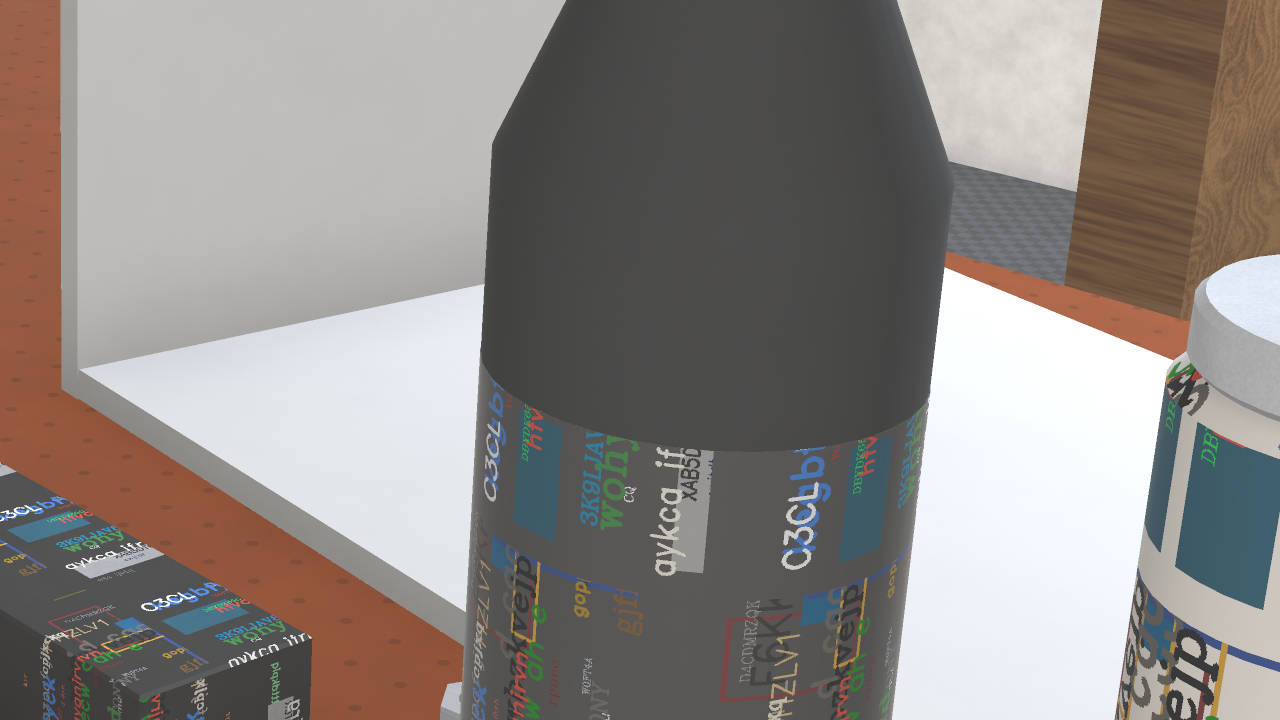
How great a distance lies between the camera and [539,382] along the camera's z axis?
1.460 feet

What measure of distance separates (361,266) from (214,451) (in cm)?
12.3

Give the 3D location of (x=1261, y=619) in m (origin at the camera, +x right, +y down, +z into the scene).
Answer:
(0.121, 0.050, 0.543)

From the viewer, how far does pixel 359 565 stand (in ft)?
2.377

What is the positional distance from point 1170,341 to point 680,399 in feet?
1.751

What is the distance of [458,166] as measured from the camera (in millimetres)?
892

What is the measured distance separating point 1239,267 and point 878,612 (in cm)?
15.1

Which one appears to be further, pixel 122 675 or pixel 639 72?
pixel 122 675

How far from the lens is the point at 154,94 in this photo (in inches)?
31.78

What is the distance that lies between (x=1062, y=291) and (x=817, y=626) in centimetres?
54.2

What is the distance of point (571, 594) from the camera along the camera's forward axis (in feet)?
1.482

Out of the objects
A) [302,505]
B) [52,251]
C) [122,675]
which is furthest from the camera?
[52,251]

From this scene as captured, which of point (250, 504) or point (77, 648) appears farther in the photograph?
point (250, 504)

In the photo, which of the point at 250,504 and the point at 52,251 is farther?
the point at 52,251

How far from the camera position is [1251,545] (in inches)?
21.27

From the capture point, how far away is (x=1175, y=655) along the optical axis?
0.561m

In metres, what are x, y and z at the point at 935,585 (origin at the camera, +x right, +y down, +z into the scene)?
(0.077, 0.059, 0.725)

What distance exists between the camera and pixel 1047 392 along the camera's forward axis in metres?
0.860

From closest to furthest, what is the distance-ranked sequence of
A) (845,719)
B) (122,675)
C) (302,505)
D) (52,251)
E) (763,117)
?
(763,117), (845,719), (122,675), (302,505), (52,251)

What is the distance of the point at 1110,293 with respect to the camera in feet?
6.033

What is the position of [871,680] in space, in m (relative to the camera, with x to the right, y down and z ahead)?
(0.039, 0.054, 0.469)

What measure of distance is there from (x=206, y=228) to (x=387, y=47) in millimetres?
80

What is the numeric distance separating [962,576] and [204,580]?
209 mm
